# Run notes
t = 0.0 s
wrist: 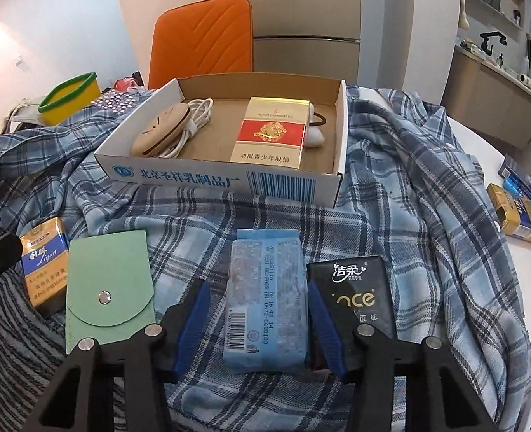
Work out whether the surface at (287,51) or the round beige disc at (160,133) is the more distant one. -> The surface at (287,51)
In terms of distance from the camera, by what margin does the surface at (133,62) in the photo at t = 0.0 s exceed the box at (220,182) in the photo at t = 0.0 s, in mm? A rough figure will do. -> 2237 mm
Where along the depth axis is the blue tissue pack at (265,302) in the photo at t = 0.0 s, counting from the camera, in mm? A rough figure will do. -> 115 mm
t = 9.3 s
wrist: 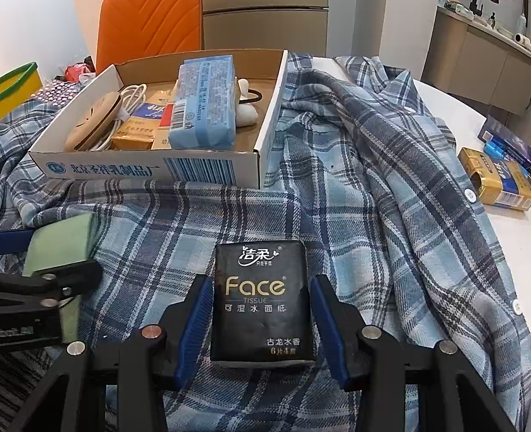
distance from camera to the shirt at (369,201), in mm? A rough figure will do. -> 173 mm
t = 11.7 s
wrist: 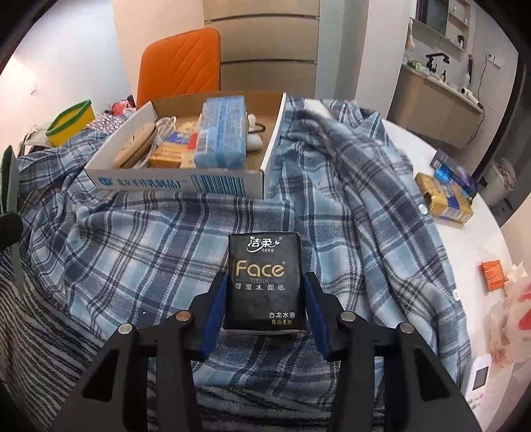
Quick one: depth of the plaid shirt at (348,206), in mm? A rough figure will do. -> 178 mm
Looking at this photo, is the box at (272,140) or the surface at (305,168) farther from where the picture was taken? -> The surface at (305,168)
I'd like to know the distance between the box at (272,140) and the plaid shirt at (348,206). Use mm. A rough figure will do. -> 93 mm
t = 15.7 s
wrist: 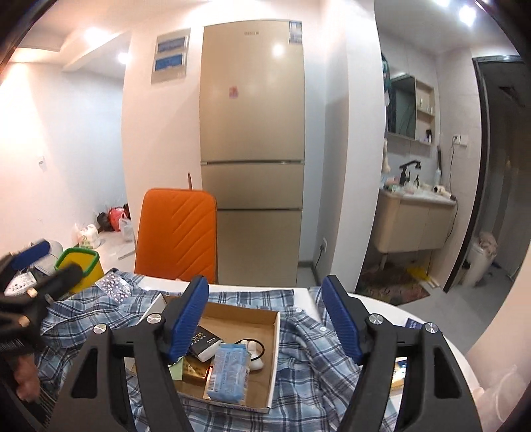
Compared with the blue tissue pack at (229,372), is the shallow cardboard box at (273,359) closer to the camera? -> No
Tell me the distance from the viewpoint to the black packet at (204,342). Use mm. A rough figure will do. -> 253 mm
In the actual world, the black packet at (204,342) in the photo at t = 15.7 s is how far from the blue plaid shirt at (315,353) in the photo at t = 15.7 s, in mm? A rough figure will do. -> 168 mm
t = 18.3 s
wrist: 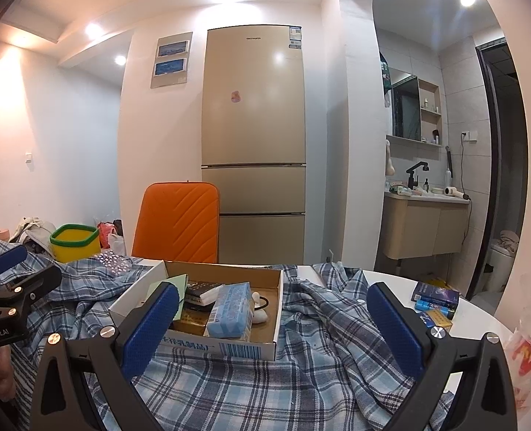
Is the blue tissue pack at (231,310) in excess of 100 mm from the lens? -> Yes
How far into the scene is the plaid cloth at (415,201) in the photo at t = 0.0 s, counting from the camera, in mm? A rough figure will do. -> 178 mm
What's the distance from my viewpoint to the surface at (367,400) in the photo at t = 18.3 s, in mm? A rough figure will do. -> 150 mm
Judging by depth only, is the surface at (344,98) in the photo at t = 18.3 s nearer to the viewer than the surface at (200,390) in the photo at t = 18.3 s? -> No
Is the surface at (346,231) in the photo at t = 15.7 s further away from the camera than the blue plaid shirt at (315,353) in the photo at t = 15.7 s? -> Yes
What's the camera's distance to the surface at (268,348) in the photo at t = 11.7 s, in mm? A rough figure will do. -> 117 mm
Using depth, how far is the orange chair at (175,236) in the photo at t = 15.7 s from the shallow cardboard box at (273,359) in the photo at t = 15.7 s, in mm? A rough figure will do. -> 534 mm
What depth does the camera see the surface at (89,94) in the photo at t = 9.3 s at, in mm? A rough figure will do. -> 254 mm
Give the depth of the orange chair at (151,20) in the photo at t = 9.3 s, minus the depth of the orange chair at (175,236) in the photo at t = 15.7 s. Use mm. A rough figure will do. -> -188 mm
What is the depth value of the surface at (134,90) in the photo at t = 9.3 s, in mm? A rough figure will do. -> 257 mm
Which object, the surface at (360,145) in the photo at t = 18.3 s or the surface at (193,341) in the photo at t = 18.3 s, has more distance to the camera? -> The surface at (360,145) in the photo at t = 18.3 s
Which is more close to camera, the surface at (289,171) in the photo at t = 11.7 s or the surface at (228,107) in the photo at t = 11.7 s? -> The surface at (228,107) in the photo at t = 11.7 s
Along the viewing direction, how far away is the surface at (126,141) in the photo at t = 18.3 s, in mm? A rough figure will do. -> 1529 mm
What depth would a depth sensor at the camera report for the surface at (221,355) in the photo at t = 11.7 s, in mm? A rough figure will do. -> 114 mm
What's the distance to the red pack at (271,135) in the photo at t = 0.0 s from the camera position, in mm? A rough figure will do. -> 185 mm
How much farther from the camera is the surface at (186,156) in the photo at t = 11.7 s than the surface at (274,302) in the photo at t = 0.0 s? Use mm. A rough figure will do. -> 70 mm
